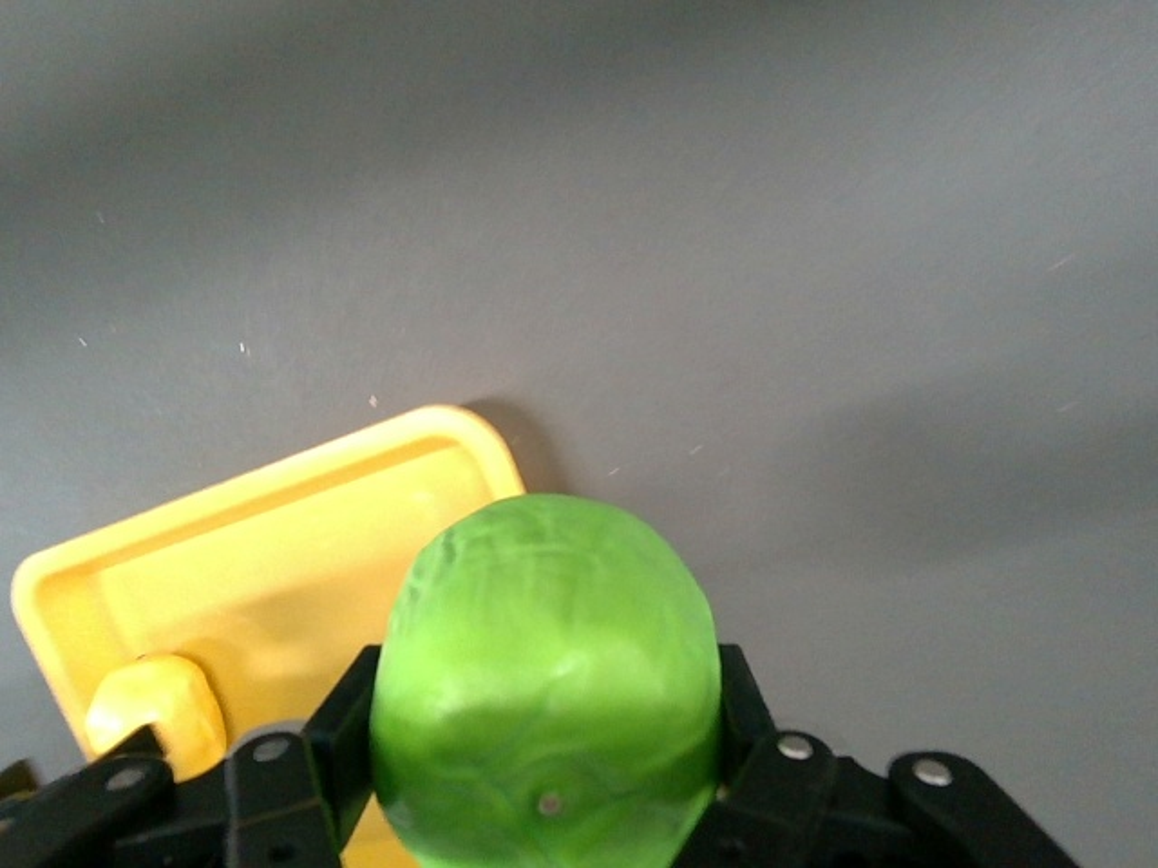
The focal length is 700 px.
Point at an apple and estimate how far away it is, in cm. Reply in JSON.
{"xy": [543, 671], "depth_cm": 11.3}
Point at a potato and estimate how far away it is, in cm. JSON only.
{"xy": [156, 706], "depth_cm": 39.3}
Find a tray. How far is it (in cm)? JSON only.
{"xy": [272, 543], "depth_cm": 40.4}
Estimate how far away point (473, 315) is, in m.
0.35
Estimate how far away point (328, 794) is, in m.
0.12
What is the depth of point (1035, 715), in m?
0.34
